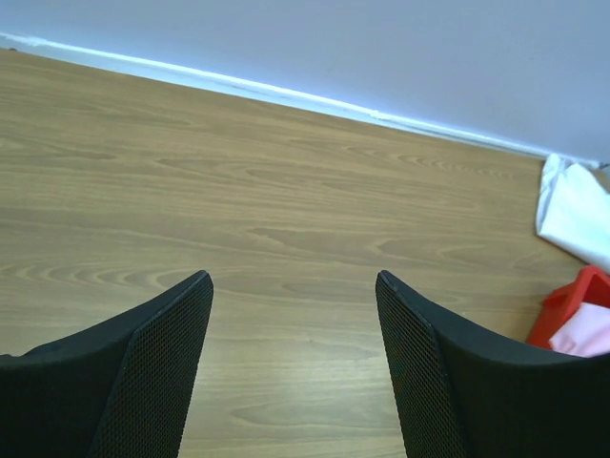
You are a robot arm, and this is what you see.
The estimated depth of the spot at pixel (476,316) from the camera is 21.5 in.
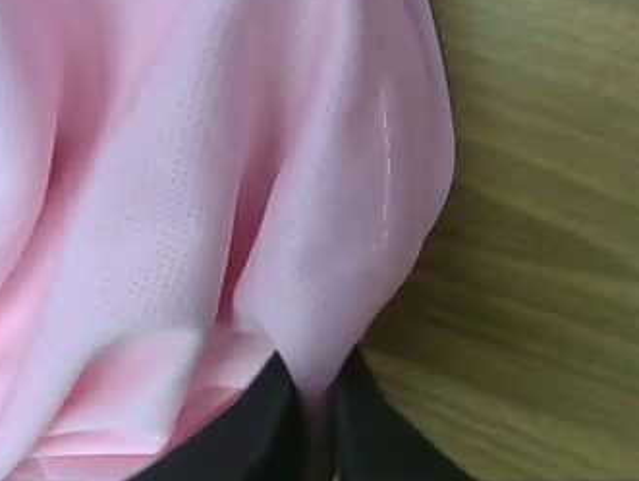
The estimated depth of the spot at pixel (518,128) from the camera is 4.9 in.
